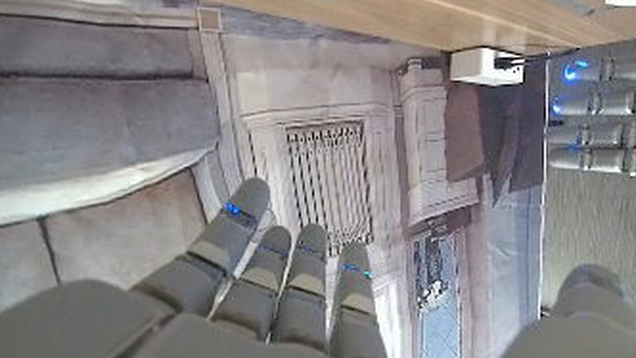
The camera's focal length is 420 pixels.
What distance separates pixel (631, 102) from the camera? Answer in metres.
0.289 m.
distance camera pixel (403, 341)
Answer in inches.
29.1 in.
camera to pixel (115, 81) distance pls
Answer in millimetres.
493 mm.
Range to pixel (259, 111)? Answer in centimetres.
58.5 cm.
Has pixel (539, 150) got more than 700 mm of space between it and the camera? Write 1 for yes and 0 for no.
1
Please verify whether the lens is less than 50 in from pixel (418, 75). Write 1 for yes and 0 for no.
1
